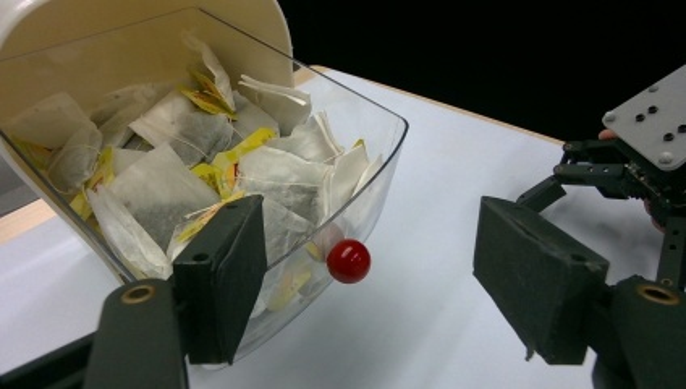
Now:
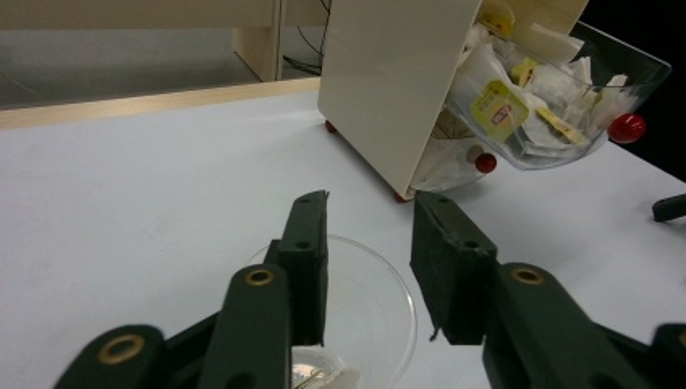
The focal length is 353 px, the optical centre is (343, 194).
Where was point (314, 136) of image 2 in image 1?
[87, 272]
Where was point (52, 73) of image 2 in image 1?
out of view
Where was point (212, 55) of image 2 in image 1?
hidden
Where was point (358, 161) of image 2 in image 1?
hidden
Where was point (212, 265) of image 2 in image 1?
out of view
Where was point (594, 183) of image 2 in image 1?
[456, 188]
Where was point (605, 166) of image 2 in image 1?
[469, 154]
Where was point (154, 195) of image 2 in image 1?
out of view
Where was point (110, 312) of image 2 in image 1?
out of view
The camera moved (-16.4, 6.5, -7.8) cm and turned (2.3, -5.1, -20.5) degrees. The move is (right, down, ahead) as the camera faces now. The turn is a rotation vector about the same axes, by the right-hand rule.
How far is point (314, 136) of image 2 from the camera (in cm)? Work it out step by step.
In image 1: (87, 272)
Lens distortion: small
Without the rotation = (87, 272) rotated by (-2.3, 5.1, 20.5) degrees = (118, 197)
Shift in x = 118 − 314 = -196 px
Pixels from centre = 118 − 343 = -225 px
Depth = (focal length × move right − pixels from centre × move ahead) / shift = (353 × (-16.4) − (-225) × (-7.8)) / (-196) = (-5789.2 − 1755) / (-196) = -7544.2 / (-196) = 38.5 cm
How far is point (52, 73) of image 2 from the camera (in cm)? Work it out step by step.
In image 1: out of view, so can't triangulate
Depth by eye ≈ 161.4 cm
